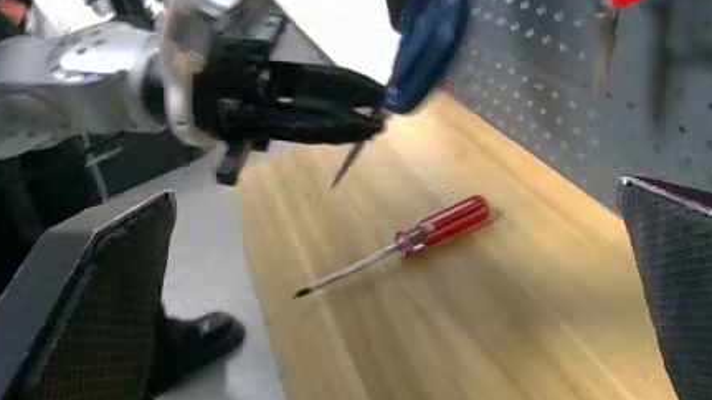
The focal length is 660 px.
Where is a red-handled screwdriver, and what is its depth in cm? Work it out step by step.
Location: (468, 215)
Opposite edges: (294, 297), (488, 205)
Apparent span = sqrt((488 - 294)**2 + (297 - 205)**2) = 215 px
Real span ~ 17.9 cm
Distance = focal length * real span / apparent span = 660 * 17.9 / 215 = 54.9 cm
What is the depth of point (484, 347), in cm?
42.8
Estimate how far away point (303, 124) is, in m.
0.390
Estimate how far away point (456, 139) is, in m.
0.680
